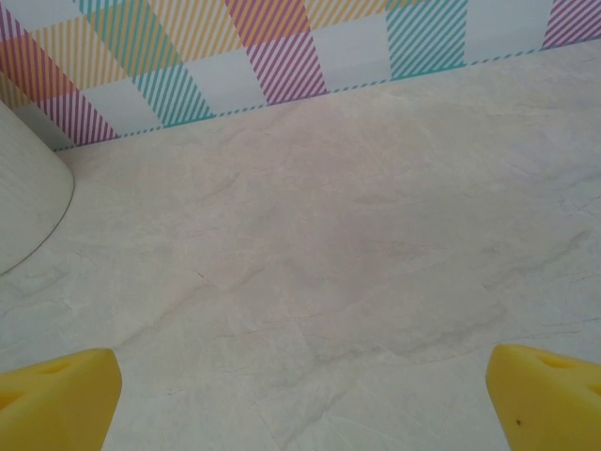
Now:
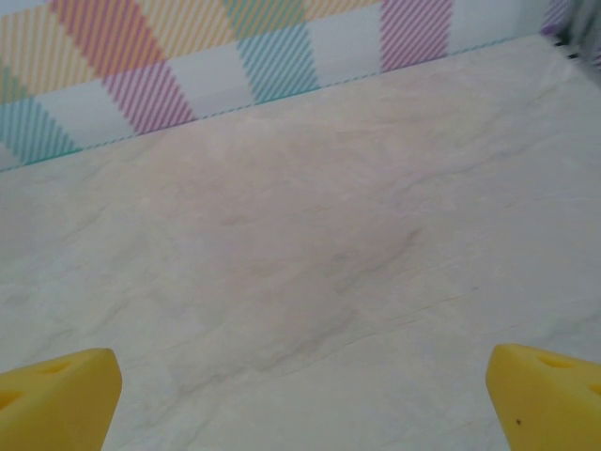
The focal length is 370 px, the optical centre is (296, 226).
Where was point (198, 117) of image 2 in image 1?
[329, 91]
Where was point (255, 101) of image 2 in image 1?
[392, 77]
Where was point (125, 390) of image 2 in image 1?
[263, 349]
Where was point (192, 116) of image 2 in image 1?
[324, 88]
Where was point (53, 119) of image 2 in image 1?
[195, 85]
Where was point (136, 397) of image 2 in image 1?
[273, 358]
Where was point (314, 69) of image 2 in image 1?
[463, 43]
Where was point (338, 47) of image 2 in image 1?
[497, 20]
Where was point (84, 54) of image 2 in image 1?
[235, 23]
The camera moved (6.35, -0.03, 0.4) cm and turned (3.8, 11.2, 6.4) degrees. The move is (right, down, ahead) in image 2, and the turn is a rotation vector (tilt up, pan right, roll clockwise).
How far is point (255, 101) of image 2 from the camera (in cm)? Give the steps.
Same point in image 1: (392, 77)
Lens distortion: small
Without the rotation = (392, 77) rotated by (-3.8, -11.2, -6.4) degrees = (302, 103)
Shift in x = 302 - 255 = 47 px
Pixels from centre = 302 - 296 = 6 px
Depth = (focal length * move right - pixels from centre * move ahead) / shift = (370 * 6.35 - 6 * 0.4) / 47 = (2349.5 - 2.4) / 47 = 2347.1 / 47 = 49.9 cm
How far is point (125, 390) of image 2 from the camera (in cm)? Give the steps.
Same point in image 1: (263, 349)
Lens distortion: small
Without the rotation = (263, 349) rotated by (-3.8, -11.2, -6.4) degrees = (203, 389)
Shift in x = 203 - 125 = 78 px
Pixels from centre = 203 - 296 = -93 px
Depth = (focal length * move right - pixels from centre * move ahead) / shift = (370 * 6.35 - (-93) * 0.4) / 78 = (2349.5 - (-37.2)) / 78 = 2386.7 / 78 = 30.6 cm
